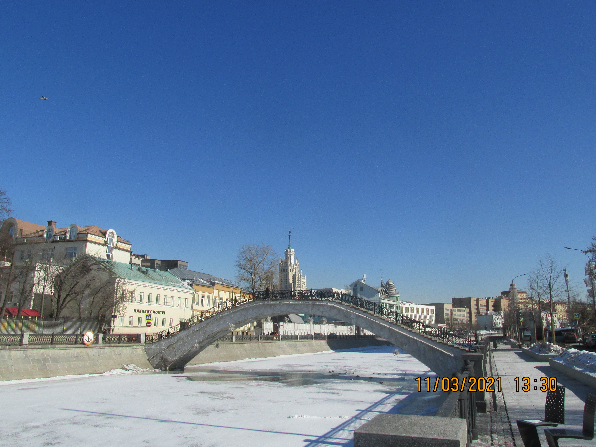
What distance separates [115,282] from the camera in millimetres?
44438

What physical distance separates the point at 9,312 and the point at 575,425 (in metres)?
47.7

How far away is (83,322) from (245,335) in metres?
25.5

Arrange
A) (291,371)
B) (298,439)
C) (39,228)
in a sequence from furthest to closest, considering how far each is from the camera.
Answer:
(39,228) → (291,371) → (298,439)

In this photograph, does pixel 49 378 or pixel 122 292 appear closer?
pixel 49 378

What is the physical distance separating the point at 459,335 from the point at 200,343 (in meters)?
19.2

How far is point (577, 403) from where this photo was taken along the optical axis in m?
12.7

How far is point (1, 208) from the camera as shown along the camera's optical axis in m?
30.8

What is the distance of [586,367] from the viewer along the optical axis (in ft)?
57.8

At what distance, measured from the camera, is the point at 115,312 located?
4369 centimetres

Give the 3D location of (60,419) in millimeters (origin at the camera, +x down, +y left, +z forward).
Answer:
(6810, 8248, 15094)

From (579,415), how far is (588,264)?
2012 cm

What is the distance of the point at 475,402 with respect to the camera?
969 cm

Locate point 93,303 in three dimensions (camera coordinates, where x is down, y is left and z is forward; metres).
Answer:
(8.02, 20.50, 43.44)

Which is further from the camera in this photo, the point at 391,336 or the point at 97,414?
the point at 391,336

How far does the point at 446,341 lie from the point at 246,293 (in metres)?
19.8

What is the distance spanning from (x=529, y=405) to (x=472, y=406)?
5915mm

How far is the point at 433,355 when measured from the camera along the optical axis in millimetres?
24562

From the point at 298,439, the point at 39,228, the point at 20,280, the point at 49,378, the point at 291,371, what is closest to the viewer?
the point at 298,439

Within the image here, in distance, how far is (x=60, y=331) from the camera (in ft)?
107

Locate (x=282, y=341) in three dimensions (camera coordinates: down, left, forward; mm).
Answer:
(15240, 2005, 56312)

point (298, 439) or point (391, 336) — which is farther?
point (391, 336)

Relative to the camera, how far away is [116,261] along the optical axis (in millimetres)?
52625
